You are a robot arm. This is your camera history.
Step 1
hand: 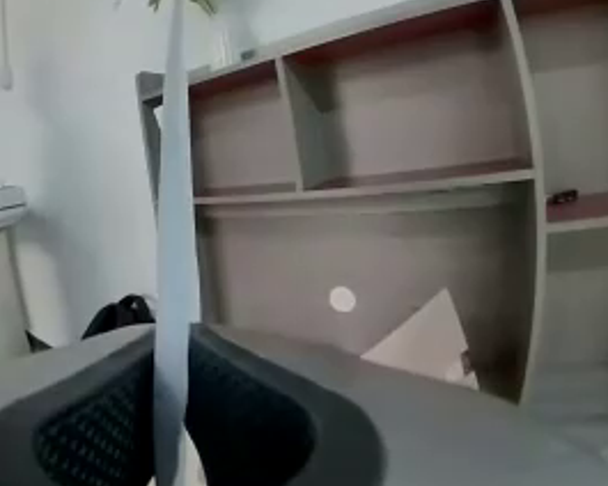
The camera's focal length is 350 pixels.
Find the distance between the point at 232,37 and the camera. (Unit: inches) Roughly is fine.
21 in.
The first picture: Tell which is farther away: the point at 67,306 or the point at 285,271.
The point at 67,306.
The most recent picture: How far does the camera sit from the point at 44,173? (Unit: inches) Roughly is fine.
38 in.
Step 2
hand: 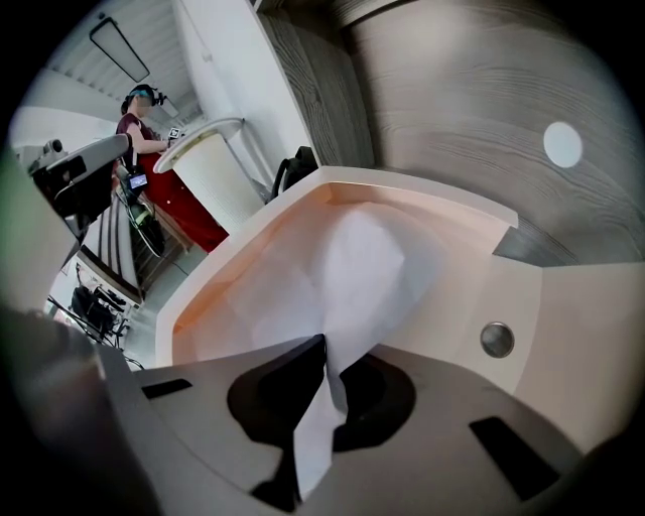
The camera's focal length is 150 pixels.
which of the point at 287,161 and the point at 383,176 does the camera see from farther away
The point at 287,161.
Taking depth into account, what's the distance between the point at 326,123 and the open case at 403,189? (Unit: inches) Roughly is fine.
8 in.
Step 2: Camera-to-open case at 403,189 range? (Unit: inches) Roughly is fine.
5 in.
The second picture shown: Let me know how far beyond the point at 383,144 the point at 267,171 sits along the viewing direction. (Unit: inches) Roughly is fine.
34 in.
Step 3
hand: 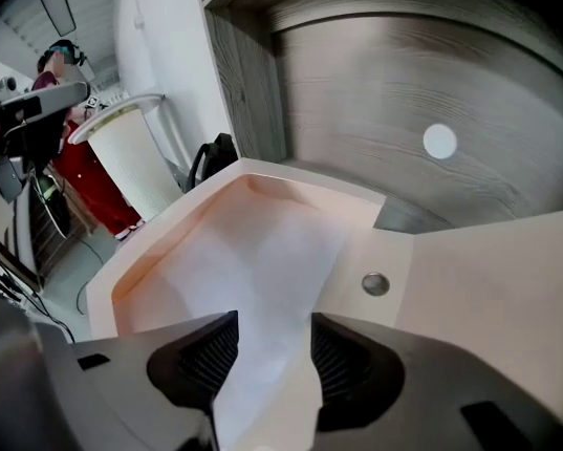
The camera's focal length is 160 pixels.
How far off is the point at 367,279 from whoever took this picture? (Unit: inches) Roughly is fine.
6 in.
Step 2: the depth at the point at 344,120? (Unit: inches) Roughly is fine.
8 in.
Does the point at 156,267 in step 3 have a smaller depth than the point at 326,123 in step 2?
Yep.
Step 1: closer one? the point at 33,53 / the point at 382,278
The point at 382,278.
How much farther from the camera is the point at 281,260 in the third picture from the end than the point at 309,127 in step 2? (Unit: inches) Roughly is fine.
20 in.
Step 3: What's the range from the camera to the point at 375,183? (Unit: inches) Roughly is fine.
11 in.
